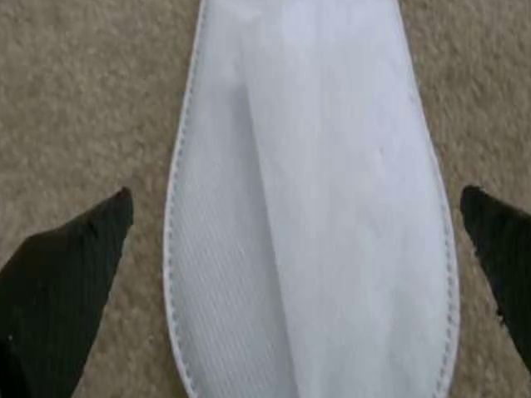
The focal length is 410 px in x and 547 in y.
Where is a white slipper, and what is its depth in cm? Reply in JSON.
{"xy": [311, 266], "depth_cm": 14.6}
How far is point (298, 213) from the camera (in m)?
0.151
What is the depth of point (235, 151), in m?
0.164
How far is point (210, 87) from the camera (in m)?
0.176
